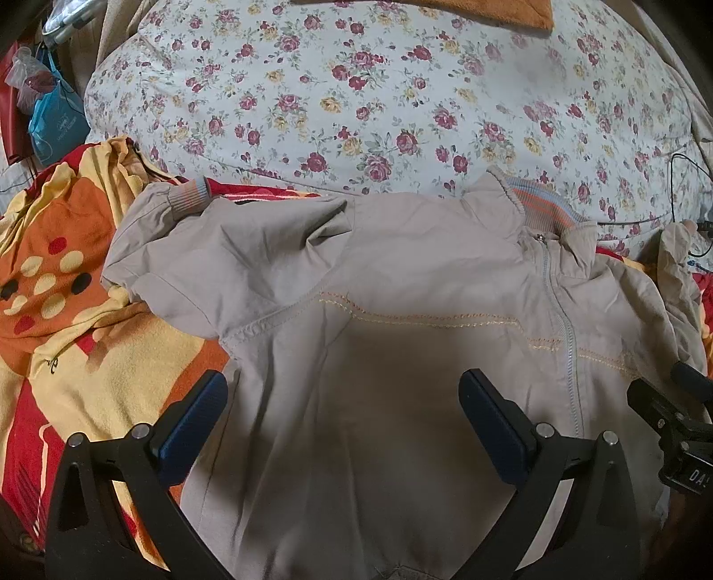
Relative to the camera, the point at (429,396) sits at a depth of 5in.
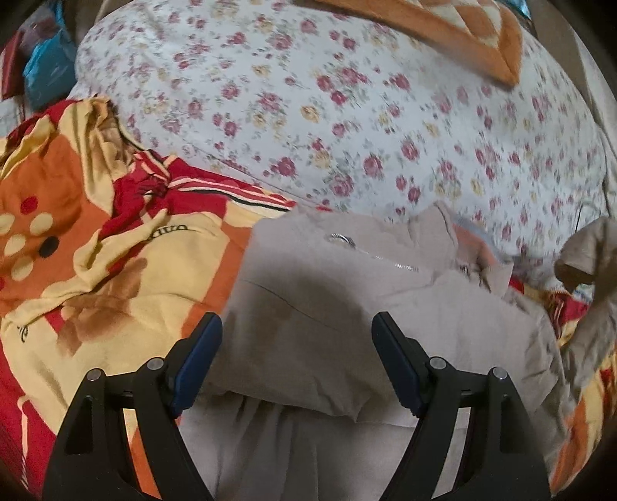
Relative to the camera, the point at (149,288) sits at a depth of 6in.
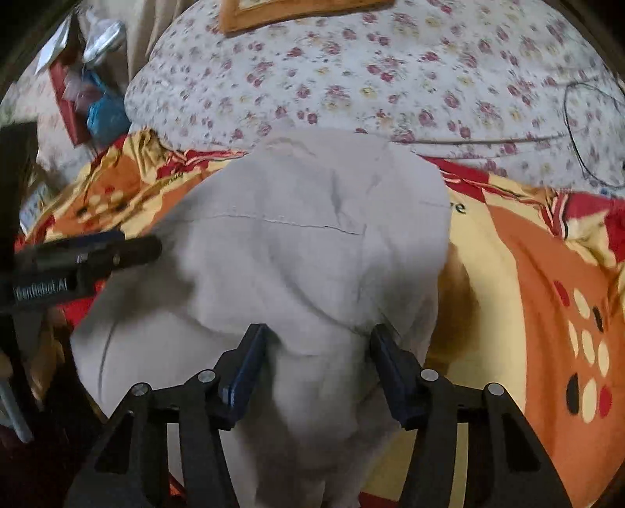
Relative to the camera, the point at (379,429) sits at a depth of 3in.
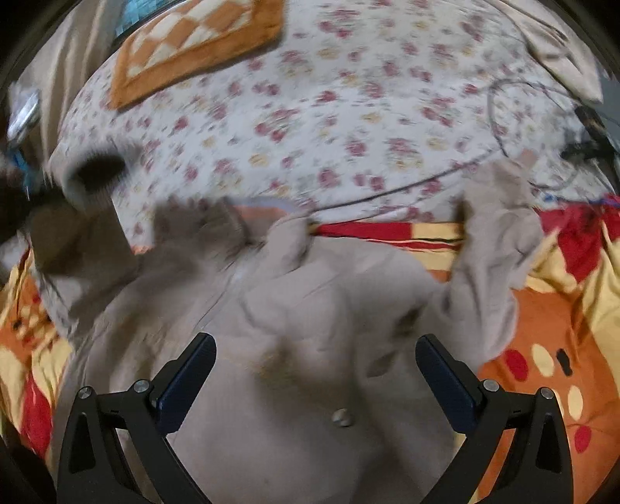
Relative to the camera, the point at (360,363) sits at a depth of 6in.
